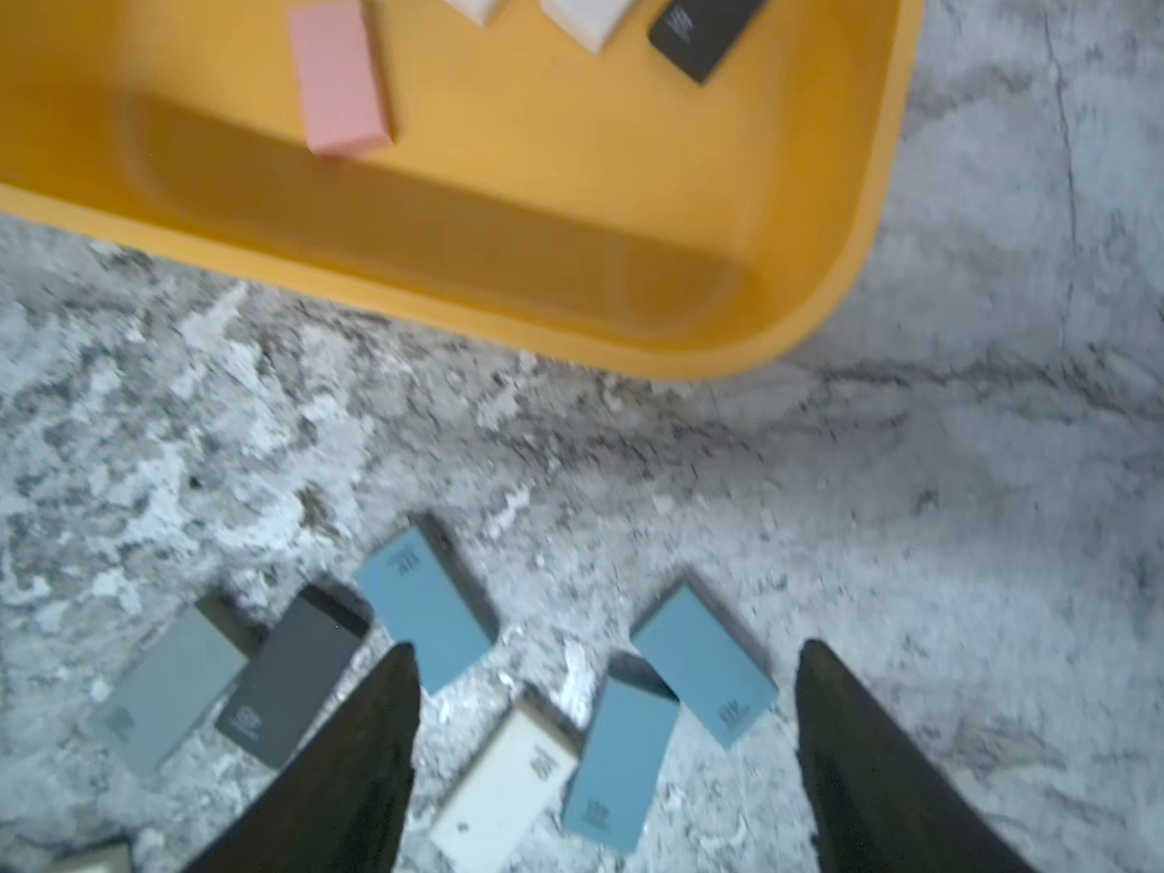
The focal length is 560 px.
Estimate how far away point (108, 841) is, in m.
0.18
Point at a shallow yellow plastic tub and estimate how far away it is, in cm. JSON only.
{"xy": [600, 214], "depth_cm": 19.7}
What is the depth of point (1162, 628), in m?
0.20
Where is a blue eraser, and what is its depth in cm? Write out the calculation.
Position in the image: (683, 638)
Endpoints: (657, 610), (753, 722)
Size in pixels = √((753 − 657)² + (722 − 610)²) = 148 px
Physical size ≈ 4.5 cm
Depth = focal length × physical size ÷ size in pixels = 560 × 4.5 ÷ 148 = 17.0 cm
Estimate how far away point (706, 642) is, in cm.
17.9
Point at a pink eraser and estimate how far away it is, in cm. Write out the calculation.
Position in the image: (340, 89)
Endpoints: (298, 84), (376, 70)
Size in pixels = √((376 − 298)² + (84 − 70)²) = 79 px
Physical size ≈ 2.6 cm
Depth = focal length × physical size ÷ size in pixels = 560 × 2.6 ÷ 79 = 18.4 cm
